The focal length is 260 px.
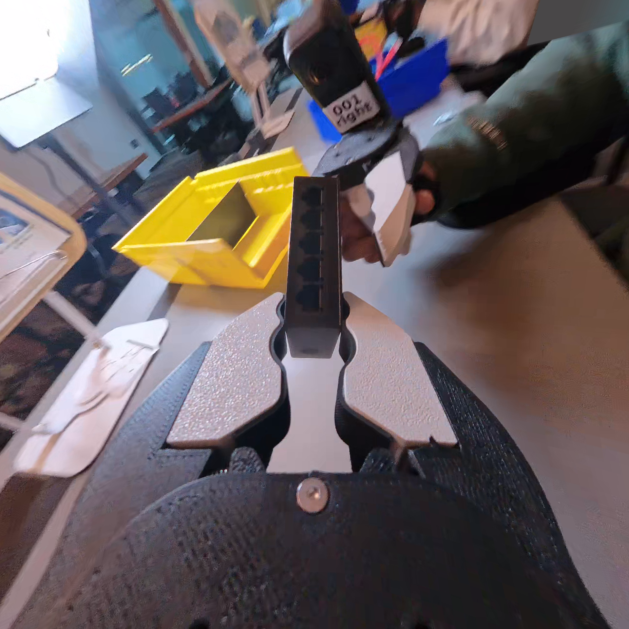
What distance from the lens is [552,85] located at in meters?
0.258

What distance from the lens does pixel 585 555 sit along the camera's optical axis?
0.143 metres

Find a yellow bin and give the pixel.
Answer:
(218, 238)

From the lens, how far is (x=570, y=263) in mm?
243

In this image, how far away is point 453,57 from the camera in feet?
2.331

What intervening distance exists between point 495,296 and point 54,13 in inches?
32.38

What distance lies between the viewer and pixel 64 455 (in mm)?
334

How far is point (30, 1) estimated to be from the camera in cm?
43.9

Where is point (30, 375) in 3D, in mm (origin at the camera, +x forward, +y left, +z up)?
(1965, 2112, -455)

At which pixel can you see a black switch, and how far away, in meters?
(313, 258), 0.117 meters

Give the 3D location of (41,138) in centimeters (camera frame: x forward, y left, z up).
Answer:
(50.5, 52.2, 33.6)

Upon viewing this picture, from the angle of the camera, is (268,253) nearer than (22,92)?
Yes

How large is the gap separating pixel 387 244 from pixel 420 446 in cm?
12.5

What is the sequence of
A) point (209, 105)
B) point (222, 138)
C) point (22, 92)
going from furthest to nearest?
point (222, 138), point (209, 105), point (22, 92)

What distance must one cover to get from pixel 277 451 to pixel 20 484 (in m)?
0.371

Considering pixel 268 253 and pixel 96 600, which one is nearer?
pixel 96 600

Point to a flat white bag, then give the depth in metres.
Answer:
(91,391), 0.383 metres

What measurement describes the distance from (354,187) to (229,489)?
9.35 inches

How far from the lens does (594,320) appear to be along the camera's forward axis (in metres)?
0.208

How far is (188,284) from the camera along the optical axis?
49.3 centimetres
